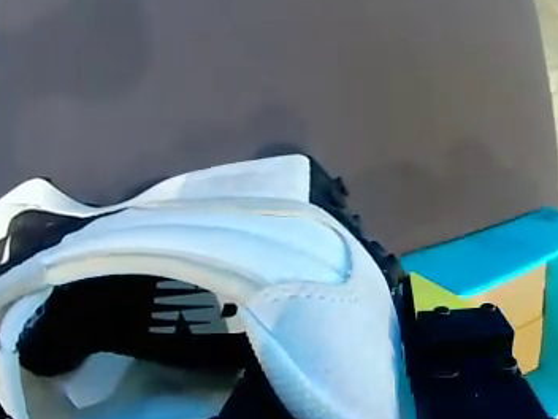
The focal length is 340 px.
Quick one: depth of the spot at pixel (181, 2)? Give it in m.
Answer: The depth is 0.351 meters.
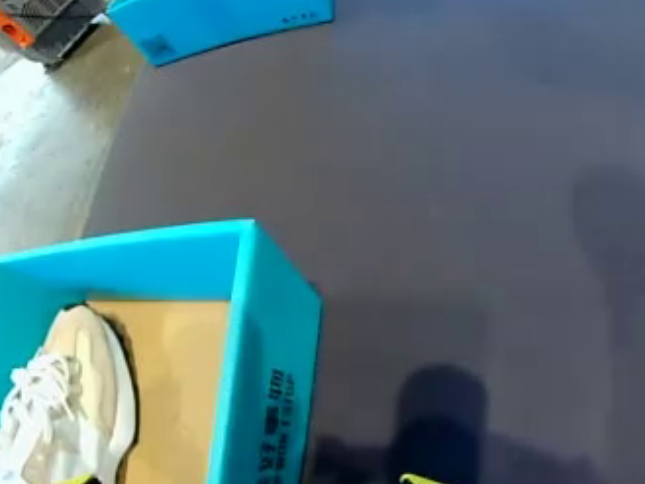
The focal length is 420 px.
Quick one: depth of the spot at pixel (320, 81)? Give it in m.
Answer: The depth is 0.487 meters.
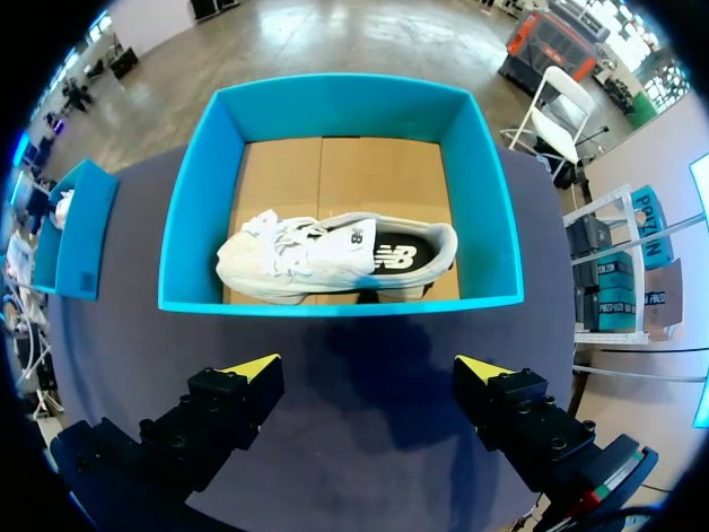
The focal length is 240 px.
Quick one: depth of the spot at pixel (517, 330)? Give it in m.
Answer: The depth is 0.329 meters.
